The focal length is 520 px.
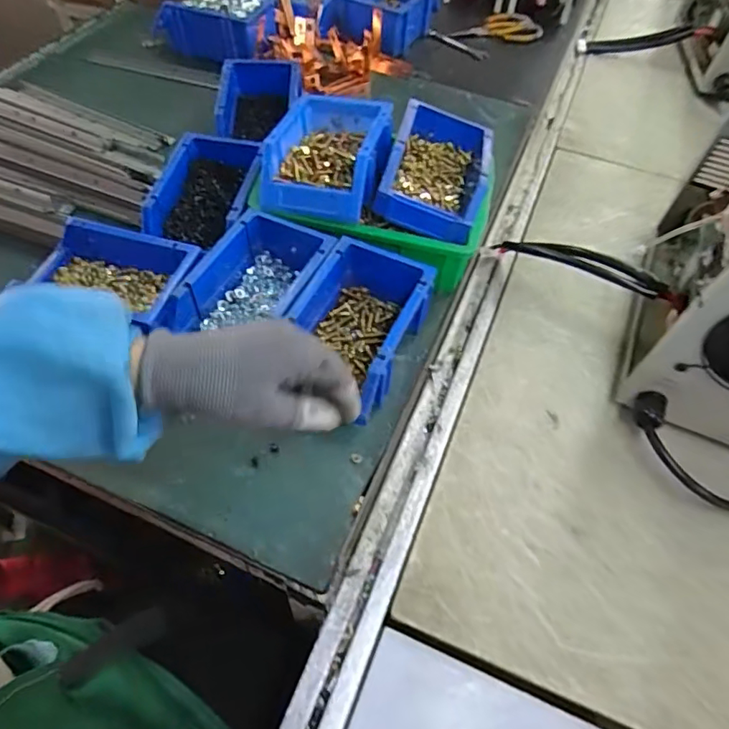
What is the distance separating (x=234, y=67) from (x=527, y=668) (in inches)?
30.01

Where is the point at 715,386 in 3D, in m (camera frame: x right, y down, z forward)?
(0.297, 0.018, 0.437)

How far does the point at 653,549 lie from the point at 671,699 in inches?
4.30

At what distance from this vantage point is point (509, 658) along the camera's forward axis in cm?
38.8

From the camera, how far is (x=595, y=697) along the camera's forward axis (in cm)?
37.7

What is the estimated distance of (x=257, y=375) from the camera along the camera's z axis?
1.079ft

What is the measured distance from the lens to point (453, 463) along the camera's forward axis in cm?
47.7

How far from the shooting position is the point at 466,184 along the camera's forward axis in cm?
57.5

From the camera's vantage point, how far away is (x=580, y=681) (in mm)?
382

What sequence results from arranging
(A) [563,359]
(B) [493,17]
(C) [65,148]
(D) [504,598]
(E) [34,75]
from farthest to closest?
(B) [493,17], (E) [34,75], (C) [65,148], (A) [563,359], (D) [504,598]

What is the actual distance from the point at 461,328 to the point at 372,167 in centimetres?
19.4

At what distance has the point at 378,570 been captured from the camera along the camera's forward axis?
0.42m

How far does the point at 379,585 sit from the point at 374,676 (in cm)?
6.2

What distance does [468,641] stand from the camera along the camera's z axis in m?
0.39

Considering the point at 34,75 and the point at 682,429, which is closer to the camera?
the point at 682,429

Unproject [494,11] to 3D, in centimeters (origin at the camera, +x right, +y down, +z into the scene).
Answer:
(25.2, -68.6, 100.7)

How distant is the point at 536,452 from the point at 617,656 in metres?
0.17

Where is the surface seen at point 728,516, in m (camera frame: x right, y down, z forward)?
(0.321, 0.134, 0.457)

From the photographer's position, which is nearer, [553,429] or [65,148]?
[553,429]

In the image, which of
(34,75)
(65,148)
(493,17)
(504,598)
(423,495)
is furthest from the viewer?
(493,17)

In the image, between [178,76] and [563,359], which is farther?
[178,76]

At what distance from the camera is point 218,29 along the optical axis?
81.1cm

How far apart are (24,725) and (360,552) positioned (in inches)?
9.85
